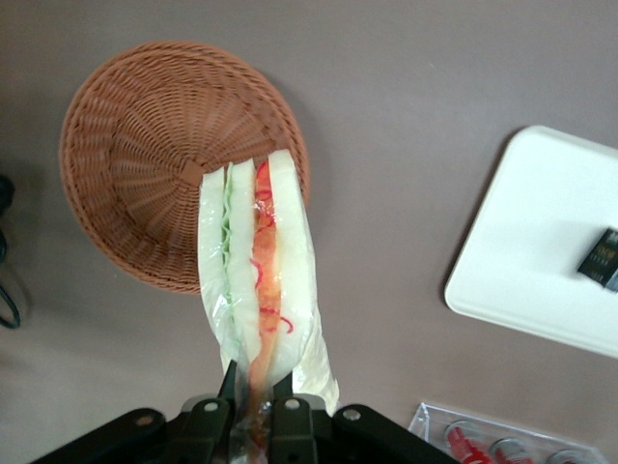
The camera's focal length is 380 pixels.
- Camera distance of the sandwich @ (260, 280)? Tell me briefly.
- The camera is 15.7 centimeters from the sandwich @ (260, 280).
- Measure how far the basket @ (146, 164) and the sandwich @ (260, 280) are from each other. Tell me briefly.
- Looks like 38.0 centimeters.
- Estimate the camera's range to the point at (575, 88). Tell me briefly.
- 44.9 centimeters from the camera.
